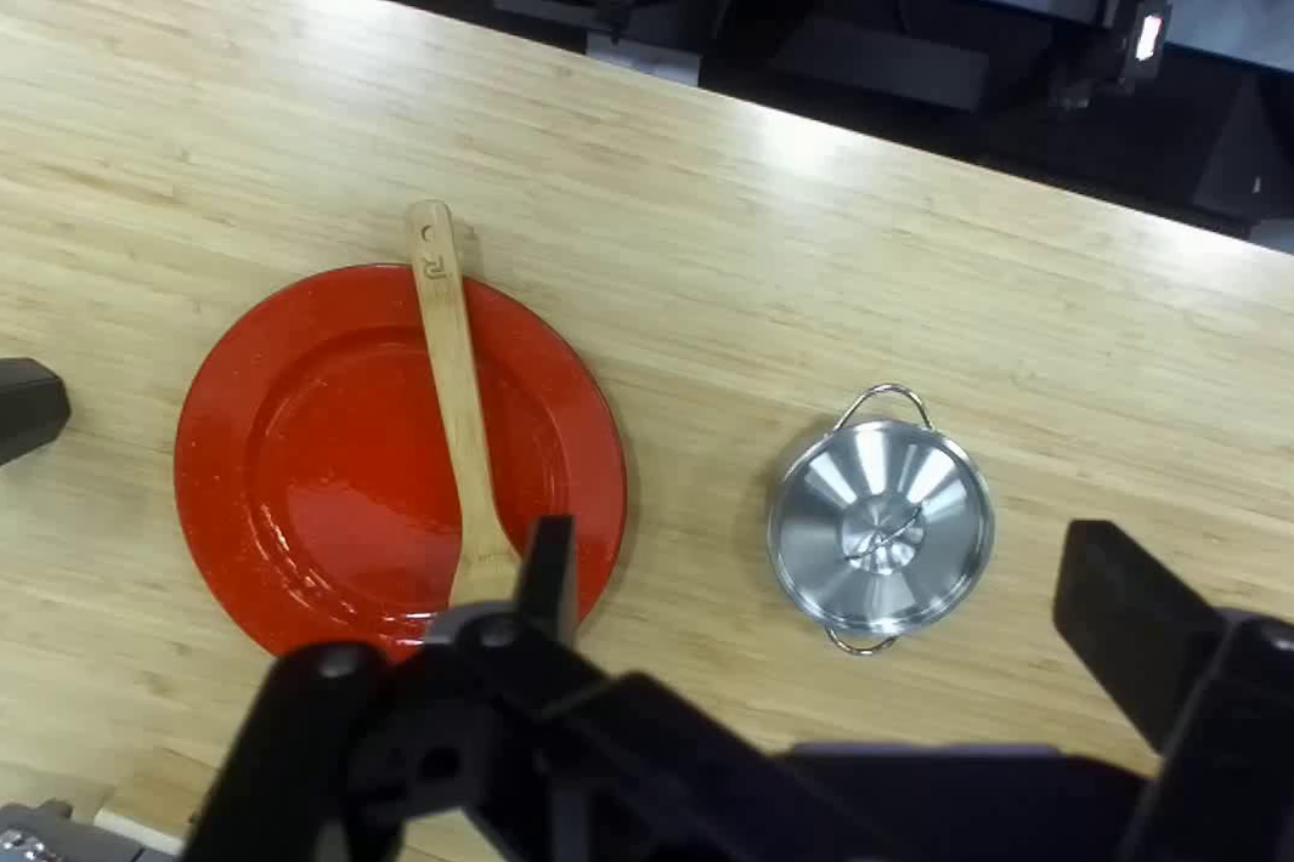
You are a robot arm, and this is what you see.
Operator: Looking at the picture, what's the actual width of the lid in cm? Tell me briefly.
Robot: It's about 12.2 cm across.
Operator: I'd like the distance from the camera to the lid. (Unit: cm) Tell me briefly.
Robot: The depth is 48.4 cm.
